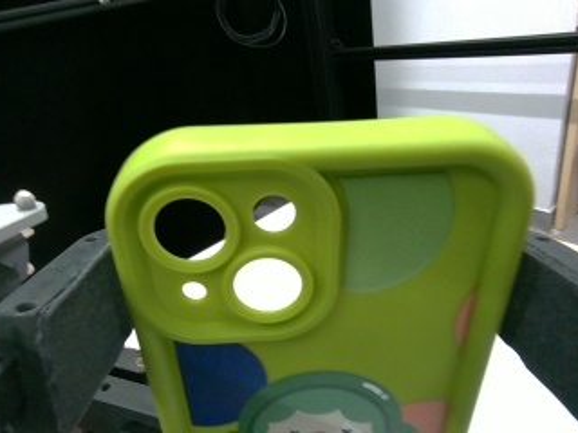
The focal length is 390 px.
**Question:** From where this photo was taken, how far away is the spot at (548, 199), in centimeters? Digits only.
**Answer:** 141.3

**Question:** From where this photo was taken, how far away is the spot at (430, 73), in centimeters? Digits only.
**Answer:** 152.4

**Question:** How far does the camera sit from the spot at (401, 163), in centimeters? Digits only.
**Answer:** 6.3

